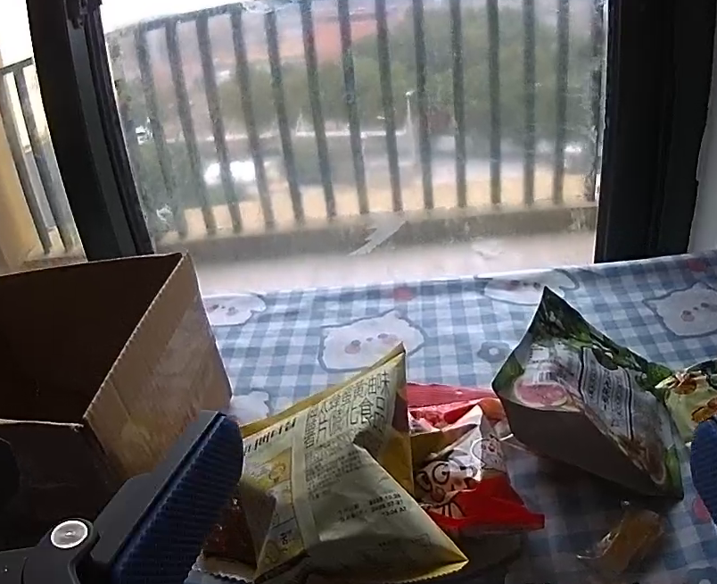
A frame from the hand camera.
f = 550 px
Question: Checking: how far is pixel (x=123, y=262) from my camera right now? Use centimetres.
Answer: 42.4

Question: Camera-wise, pixel (x=335, y=134) or pixel (x=184, y=291), which is closer?
Answer: pixel (x=184, y=291)

Question: what depth is pixel (x=329, y=297) at
Use centimetres.
Answer: 61.7

Question: Guess how far pixel (x=355, y=33) is from the lens. Use centimetres.
Answer: 67.5

Question: Report the depth value at pixel (x=206, y=260). Use centimetres.
Answer: 88.4

Question: Work out how far pixel (x=335, y=134) is from pixel (x=355, y=33). Use centimetres.
Answer: 14.7

Question: Range to pixel (x=701, y=258)? Use centimetres.
Answer: 56.2

